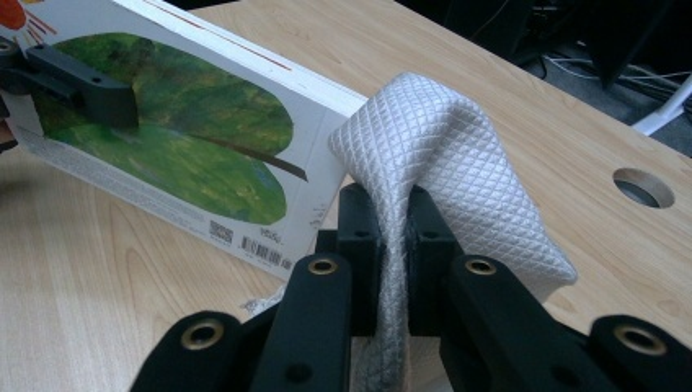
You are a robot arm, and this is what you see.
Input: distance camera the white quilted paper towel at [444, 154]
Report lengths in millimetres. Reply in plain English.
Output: Roughly 103 mm from the viewpoint.
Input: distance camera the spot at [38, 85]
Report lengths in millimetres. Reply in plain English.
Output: Roughly 141 mm from the viewpoint.
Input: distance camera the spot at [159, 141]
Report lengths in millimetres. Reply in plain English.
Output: Roughly 163 mm from the viewpoint.
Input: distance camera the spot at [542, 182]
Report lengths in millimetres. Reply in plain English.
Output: Roughly 314 mm from the viewpoint.
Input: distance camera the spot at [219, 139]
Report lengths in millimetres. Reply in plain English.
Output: Roughly 152 mm from the viewpoint.
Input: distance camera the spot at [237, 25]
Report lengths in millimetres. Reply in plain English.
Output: Roughly 482 mm from the viewpoint.
